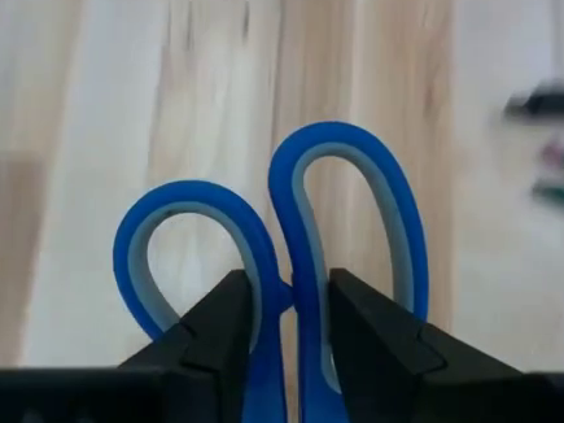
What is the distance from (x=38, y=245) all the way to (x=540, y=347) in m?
0.209

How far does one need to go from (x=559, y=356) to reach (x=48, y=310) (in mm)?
205

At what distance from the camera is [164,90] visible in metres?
0.189

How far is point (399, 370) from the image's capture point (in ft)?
0.209

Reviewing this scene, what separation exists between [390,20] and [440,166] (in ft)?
0.236

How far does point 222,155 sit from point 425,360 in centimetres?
13.8

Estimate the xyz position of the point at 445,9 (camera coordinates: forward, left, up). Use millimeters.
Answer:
(197, -74, 92)

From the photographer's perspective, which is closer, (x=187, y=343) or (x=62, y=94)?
(x=187, y=343)

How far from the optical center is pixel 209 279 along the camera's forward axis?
0.564 ft

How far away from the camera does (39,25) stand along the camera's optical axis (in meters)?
0.197

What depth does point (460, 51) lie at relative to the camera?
19.2 centimetres

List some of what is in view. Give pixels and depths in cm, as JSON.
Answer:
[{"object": "blue scissors", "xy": [309, 266], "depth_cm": 9.8}]

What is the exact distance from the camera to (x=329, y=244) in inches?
6.88

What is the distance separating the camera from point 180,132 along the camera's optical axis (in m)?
0.185

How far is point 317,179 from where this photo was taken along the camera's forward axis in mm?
180

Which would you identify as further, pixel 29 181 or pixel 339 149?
pixel 29 181

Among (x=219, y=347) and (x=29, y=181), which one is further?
(x=29, y=181)

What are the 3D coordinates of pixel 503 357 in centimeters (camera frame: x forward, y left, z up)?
(16.6, -8.5, -5.6)
